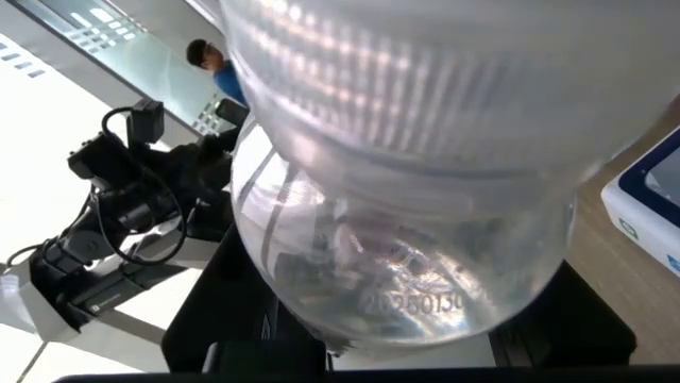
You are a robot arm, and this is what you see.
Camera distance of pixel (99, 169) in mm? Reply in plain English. About 395 mm from the camera.
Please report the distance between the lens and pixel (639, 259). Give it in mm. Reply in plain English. Looks like 296 mm.
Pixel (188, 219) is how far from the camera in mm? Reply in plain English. It's roughly 434 mm from the lens.
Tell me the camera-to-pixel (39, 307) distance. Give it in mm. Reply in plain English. I'd estimate 476 mm.
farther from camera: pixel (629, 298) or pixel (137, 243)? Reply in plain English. Pixel (137, 243) is the more distant one.
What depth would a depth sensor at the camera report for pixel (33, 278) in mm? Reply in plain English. It's about 463 mm away.
